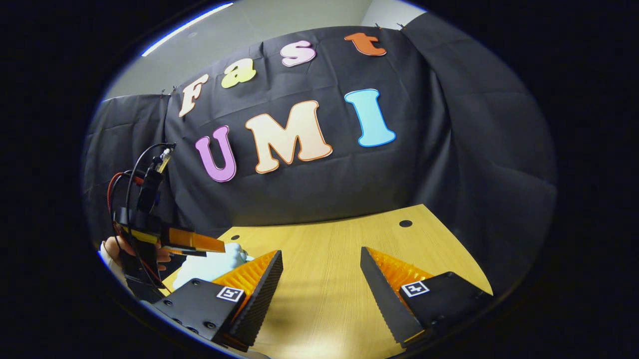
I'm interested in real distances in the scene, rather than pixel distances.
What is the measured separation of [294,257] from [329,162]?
18.07 inches

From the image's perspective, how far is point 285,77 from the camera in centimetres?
62.5

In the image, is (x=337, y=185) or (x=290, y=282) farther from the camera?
(x=337, y=185)

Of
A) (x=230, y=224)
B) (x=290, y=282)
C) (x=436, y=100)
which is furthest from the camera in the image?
(x=230, y=224)

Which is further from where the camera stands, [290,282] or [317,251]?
[317,251]

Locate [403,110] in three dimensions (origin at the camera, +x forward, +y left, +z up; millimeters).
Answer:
(575, -376, 382)

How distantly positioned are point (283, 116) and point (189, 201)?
2.776ft

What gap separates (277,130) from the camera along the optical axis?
2.201 feet

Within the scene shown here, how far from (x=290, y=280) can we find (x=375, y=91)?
0.908 metres

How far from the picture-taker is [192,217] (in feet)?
2.599

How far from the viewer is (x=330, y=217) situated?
2.402ft

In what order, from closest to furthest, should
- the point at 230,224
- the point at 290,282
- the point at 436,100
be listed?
the point at 290,282, the point at 436,100, the point at 230,224

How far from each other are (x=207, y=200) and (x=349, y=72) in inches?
44.49

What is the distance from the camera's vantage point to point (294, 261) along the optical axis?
19.97 inches

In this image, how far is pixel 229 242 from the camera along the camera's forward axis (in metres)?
0.703

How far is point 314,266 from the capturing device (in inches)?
18.32

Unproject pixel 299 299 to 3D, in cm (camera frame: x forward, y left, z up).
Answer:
(32.8, 5.6, -36.1)

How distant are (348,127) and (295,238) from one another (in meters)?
0.592

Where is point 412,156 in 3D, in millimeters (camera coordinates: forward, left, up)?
(610, -411, 141)

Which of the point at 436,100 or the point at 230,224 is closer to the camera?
the point at 436,100

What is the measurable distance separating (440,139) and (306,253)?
0.830 meters

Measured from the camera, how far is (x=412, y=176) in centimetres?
63.2

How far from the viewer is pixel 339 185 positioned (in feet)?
2.249
